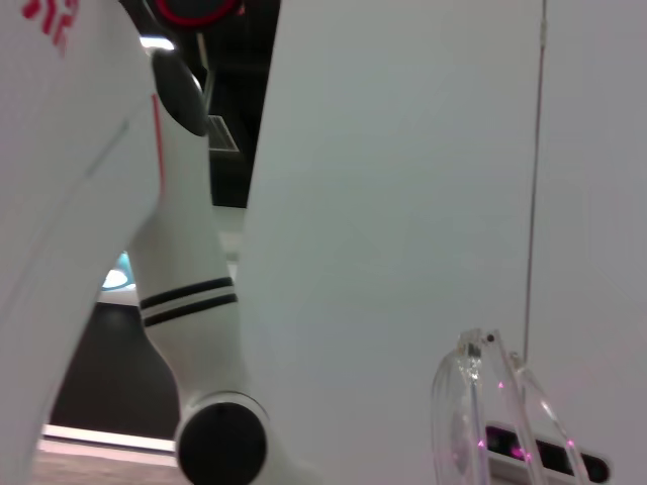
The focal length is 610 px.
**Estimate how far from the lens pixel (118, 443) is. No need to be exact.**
I'd estimate 4524 millimeters.

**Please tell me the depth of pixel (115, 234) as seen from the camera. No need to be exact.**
Roughly 330 millimeters from the viewpoint.

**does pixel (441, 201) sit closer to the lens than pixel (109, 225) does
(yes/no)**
no

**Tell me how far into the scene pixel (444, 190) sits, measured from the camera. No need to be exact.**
Somewhere near 794 millimeters.

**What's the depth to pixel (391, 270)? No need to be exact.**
Roughly 779 millimeters from the viewpoint.

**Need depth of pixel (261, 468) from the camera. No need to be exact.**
Maybe 394 millimeters.

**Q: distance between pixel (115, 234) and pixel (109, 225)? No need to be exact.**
My estimate is 9 millimeters.

